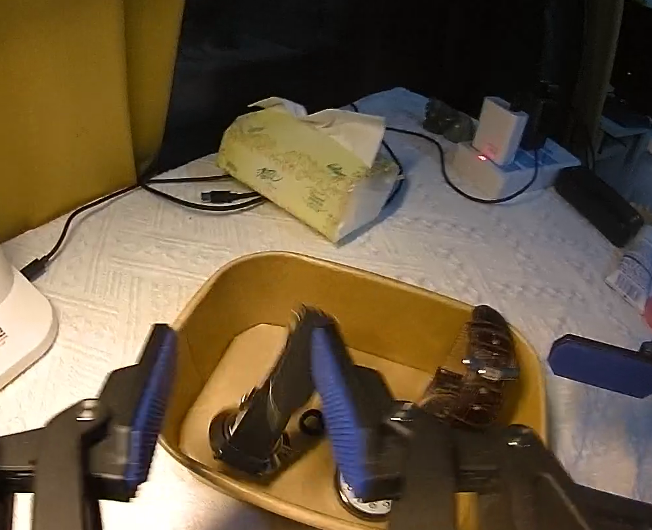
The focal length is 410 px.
Q: nearer the camera? the surface at (486, 394) or the tray seen at (222, 284)
Tell me briefly.
A: Looks like the surface at (486, 394).
Q: nearer the camera? the surface at (58, 425) or the surface at (66, 126)
Tell me briefly.
A: Looks like the surface at (58, 425).
Q: nearer the camera? the surface at (387, 57) or the surface at (28, 74)
Tell me briefly.
A: Looks like the surface at (28, 74).
